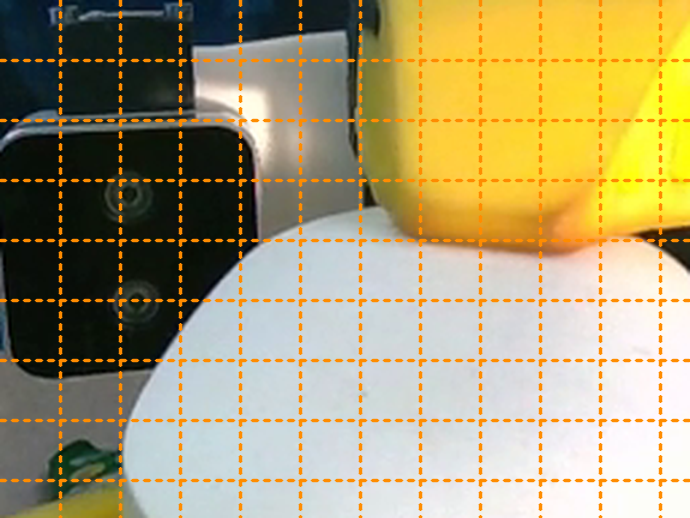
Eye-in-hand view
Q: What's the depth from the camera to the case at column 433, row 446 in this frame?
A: It's roughly 0.063 m from the lens.
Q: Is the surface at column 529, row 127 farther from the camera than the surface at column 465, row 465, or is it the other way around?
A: The surface at column 529, row 127, I'd say.
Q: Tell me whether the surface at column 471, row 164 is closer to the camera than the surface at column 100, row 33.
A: Yes.
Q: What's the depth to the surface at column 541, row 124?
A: 0.088 m from the camera.
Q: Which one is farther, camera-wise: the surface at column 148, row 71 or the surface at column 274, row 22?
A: The surface at column 274, row 22 is more distant.
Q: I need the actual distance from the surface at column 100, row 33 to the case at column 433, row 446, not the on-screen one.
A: 0.127 m or so.
